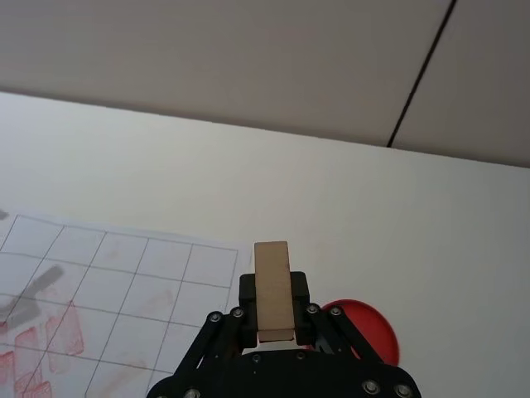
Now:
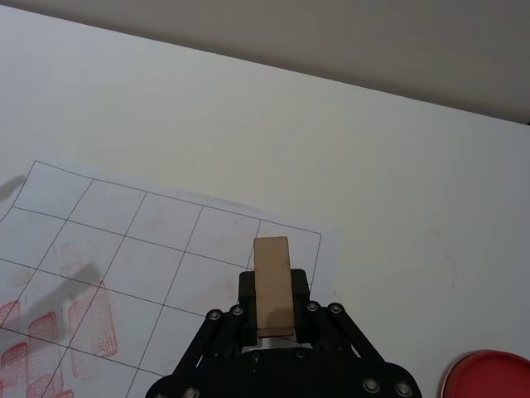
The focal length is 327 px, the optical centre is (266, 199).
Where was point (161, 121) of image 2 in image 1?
[116, 179]
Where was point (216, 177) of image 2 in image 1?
[158, 218]
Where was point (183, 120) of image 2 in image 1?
[133, 178]
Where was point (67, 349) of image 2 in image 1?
[45, 352]
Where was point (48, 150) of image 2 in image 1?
[28, 207]
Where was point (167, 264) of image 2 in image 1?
[122, 283]
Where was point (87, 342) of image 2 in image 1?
[60, 346]
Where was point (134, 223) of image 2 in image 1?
[96, 256]
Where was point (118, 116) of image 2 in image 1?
[83, 178]
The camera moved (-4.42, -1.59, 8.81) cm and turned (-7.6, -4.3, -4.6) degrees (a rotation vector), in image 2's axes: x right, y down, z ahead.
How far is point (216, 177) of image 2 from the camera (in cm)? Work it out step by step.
In image 1: (158, 218)
Lens distortion: small
With the camera's turn undone = (158, 218) rotated by (7.6, 4.3, 4.6) degrees = (185, 167)
Disparity in x = 185 - 216 = -31 px
Pixels from centre = 185 - 266 = -81 px
Depth = (focal length * move right - pixels from centre * move ahead) / disparity = (327 * (-4.42) - (-81) * 8.81) / (-31) = (-1445.34 - (-713.61)) / (-31) = -731.73 / (-31) = 23.6 cm
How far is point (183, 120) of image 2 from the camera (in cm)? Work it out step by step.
In image 1: (133, 178)
Lens distortion: small
With the camera's turn undone = (133, 178) rotated by (7.6, 4.3, 4.6) degrees = (162, 125)
Disparity in x = 162 - 183 = -21 px
Pixels from centre = 162 - 266 = -104 px
Depth = (focal length * move right - pixels from centre * move ahead) / disparity = (327 * (-4.42) - (-104) * 8.81) / (-21) = (-1445.34 - (-916.24)) / (-21) = -529.1 / (-21) = 25.2 cm
